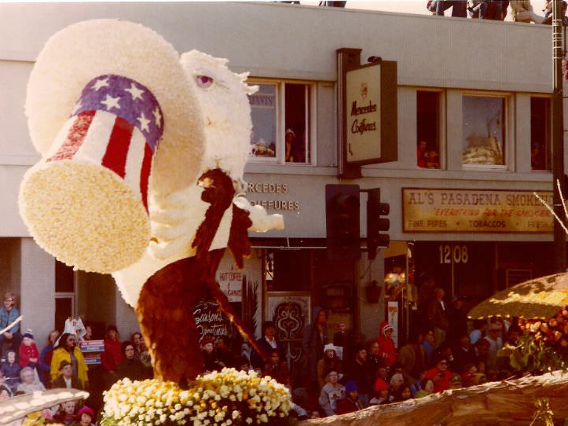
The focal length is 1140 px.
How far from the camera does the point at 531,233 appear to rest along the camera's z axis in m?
23.9

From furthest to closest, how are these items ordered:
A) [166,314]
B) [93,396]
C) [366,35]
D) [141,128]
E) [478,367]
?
[366,35]
[478,367]
[93,396]
[166,314]
[141,128]

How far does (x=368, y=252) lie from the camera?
14932 mm

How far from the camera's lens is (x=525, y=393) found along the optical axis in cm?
939

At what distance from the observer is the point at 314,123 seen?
71.2ft

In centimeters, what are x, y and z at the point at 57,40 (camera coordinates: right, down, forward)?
(-121, -93, 614)

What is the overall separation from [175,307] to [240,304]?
1335cm

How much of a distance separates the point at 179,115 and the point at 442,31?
17.5m

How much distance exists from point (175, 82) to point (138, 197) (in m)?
0.90

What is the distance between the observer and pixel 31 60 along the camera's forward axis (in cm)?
1882

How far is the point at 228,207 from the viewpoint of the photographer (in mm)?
7861

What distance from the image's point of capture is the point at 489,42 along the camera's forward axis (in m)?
23.5

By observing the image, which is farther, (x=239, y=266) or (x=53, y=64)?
(x=239, y=266)

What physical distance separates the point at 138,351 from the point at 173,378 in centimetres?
925

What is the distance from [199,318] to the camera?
65.3 feet

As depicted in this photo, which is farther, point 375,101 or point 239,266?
point 375,101

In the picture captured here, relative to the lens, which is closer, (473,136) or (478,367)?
(478,367)

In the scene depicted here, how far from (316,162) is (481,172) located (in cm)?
376

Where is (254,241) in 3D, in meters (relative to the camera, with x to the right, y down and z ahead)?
(-0.53, 0.51, 20.47)

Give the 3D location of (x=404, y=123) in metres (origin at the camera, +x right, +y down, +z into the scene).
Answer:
(2.39, -1.78, 22.60)

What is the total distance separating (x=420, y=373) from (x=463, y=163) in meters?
6.33

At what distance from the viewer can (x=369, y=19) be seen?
2224 centimetres

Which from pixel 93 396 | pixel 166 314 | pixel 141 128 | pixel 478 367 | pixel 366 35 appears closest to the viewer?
pixel 141 128
